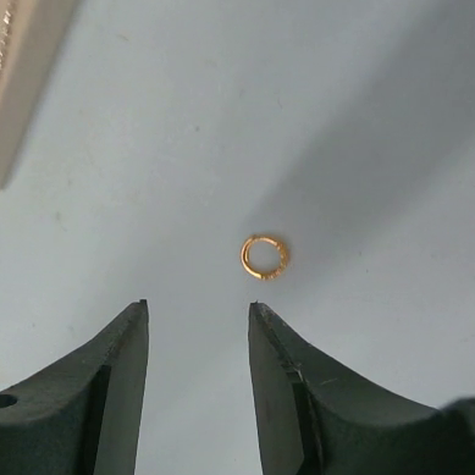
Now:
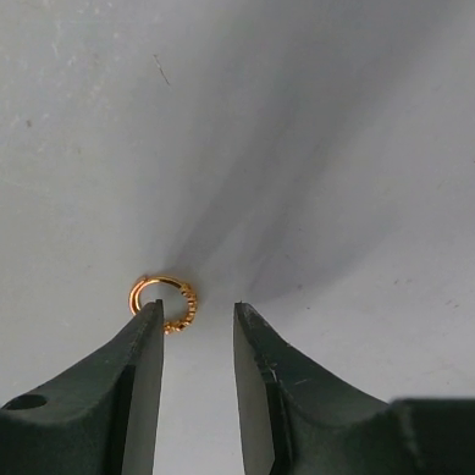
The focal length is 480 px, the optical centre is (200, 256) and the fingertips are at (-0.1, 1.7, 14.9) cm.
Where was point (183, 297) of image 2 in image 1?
[278, 253]
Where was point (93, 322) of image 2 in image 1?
[214, 269]
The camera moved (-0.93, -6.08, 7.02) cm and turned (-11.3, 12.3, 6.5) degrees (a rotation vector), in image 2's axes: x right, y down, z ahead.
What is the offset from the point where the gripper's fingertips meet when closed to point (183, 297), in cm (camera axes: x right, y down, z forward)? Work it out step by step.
In image 1: (278, 253)
Lens distortion: small
With the camera's turn undone = (278, 253) rotated by (11.3, -12.3, -6.5) degrees = (168, 154)
Shift in y = 154 − 297 = -143 px
Pixels from centre = 154 − 256 = -102 px
Depth = (focal length × move down − pixels from centre × move ahead) / shift = (480 × (-6.08) − (-102) × 7.02) / (-143) = (-2918.4 − (-716.04)) / (-143) = -2202.36 / (-143) = 15.4 cm
Right of the camera = (x − centre x) × depth / focal length = (183 − 200) × 15.4 / 480 = -0.5 cm
Down from the camera = (y − centre y) × depth / focal length = (297 − 256) × 15.4 / 480 = 1.3 cm
Offset = (right, down, depth) − fingertips = (-0.5, 1.3, 15.4) − (-0.1, 1.7, 14.9) = (-0.4, -0.4, 0.5) cm
Would closing now pinch that exact spot? maybe
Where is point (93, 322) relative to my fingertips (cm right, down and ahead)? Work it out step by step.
In image 1: (214, 269)
Lens distortion: small
With the camera's turn undone = (214, 269) rotated by (11.3, -12.3, -6.5) degrees = (105, 177)
Shift in y = 177 − 322 = -145 px
Pixels from centre = 177 − 256 = -79 px
Depth = (focal length × move down − pixels from centre × move ahead) / shift = (480 × (-6.08) − (-79) × 7.02) / (-145) = (-2918.4 − (-554.58)) / (-145) = -2363.82 / (-145) = 16.3 cm
Right of the camera = (x − centre x) × depth / focal length = (93 − 200) × 16.3 / 480 = -3.6 cm
Down from the camera = (y − centre y) × depth / focal length = (322 − 256) × 16.3 / 480 = 2.2 cm
Offset = (right, down, depth) − fingertips = (-3.6, 2.2, 16.3) − (-0.1, 1.7, 14.9) = (-3.5, 0.5, 1.4) cm
Would closing now pinch that exact spot? maybe
